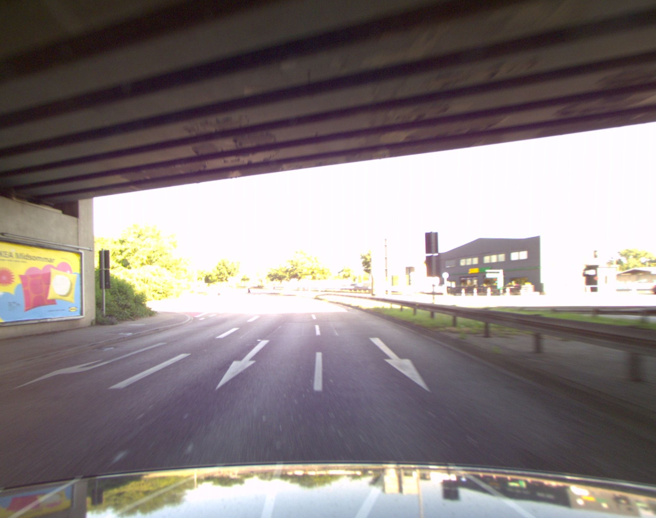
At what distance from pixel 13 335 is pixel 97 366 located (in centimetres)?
505

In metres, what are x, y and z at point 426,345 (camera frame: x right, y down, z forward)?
(2.61, 2.39, 9.43)

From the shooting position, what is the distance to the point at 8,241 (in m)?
9.01

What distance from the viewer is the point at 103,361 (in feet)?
24.8

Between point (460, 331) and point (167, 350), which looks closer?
point (167, 350)

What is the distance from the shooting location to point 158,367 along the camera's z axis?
689cm

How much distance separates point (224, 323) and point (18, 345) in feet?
29.4

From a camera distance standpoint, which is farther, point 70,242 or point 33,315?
point 70,242

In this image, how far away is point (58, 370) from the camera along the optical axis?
665cm

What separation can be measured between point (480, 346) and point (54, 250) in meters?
13.9

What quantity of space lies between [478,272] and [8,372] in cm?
5580

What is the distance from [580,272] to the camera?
47761mm

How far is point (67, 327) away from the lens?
11308 mm

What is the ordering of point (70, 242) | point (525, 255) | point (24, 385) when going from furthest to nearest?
point (525, 255) > point (70, 242) > point (24, 385)

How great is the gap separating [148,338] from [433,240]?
11665 mm

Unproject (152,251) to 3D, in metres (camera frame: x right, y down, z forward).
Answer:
(-31.83, -1.32, 56.70)

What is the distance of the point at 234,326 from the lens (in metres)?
15.1

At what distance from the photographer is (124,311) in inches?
667

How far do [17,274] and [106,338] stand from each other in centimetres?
337

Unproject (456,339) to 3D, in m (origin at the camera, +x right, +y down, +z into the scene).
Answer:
(3.34, 2.20, 9.38)

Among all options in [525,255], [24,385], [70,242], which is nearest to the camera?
[24,385]

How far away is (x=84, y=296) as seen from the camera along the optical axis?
1254cm

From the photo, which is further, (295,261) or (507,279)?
(295,261)
